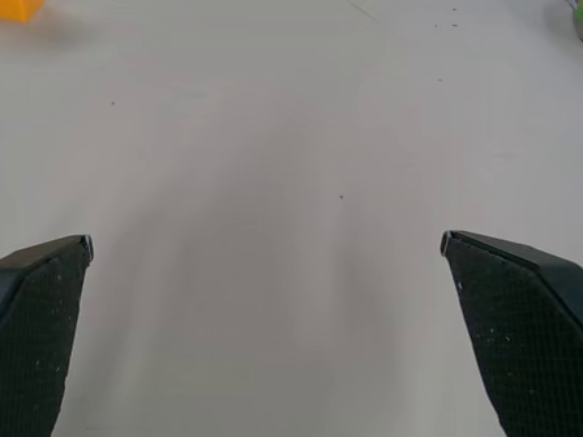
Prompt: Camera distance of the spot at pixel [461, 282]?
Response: 10.1 centimetres

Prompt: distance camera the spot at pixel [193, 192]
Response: 21.0 centimetres

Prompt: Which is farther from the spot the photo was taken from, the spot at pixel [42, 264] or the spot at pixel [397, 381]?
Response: the spot at pixel [397, 381]

